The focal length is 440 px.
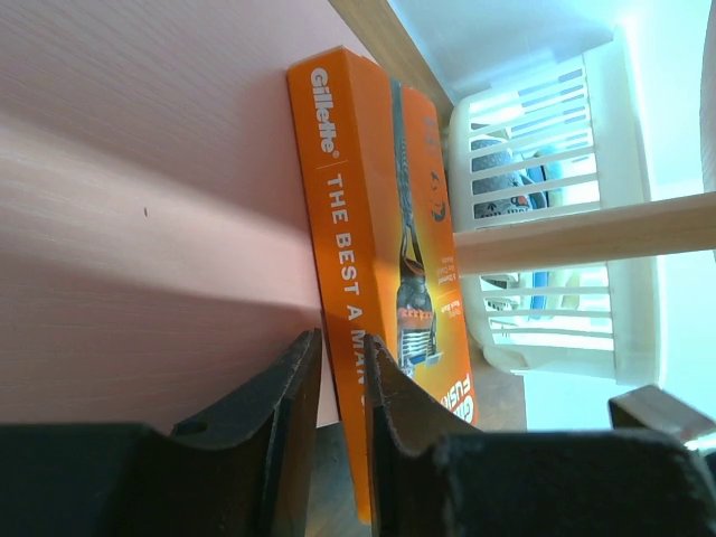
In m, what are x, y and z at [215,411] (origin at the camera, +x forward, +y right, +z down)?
(0.083, -0.029, 0.027)

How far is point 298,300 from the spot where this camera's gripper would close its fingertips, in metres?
0.02

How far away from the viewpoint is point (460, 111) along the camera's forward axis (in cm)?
41.9

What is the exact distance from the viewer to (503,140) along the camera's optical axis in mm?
400

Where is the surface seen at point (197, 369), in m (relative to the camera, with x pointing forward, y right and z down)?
(0.114, -0.044, 0.026)

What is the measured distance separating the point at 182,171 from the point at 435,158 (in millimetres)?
135

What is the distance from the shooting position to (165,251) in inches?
4.29

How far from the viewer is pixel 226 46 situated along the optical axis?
0.445 ft

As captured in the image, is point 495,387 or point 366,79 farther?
point 495,387

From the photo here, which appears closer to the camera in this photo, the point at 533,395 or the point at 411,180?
the point at 411,180

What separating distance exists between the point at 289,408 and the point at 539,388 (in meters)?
0.74

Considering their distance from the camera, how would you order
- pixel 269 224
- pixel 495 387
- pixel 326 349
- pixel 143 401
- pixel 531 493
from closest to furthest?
pixel 531 493 → pixel 143 401 → pixel 269 224 → pixel 326 349 → pixel 495 387

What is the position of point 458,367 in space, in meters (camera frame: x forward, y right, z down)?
(0.217, 0.046, 0.047)

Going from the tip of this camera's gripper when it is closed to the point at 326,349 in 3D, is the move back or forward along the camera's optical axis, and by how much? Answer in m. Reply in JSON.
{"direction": "forward", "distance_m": 0.021}

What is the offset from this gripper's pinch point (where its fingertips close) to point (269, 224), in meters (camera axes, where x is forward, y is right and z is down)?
(-0.002, -0.024, -0.040)

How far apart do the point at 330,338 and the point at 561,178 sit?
10.32 inches

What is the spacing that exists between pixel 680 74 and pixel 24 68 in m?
0.57

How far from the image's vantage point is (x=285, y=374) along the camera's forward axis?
0.346ft

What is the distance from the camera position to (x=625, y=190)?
0.31 metres

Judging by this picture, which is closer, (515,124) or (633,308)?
(633,308)

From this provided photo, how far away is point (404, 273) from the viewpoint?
0.580 ft

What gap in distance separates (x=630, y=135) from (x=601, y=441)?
1.124 ft

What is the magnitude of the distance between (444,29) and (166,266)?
0.36m

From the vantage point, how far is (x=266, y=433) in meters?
0.08

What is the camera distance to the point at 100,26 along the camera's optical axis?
100 millimetres

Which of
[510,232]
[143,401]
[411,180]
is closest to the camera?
[143,401]

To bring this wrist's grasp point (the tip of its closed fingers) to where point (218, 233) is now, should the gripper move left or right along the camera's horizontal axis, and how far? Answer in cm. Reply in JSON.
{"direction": "left", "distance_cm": 3.4}
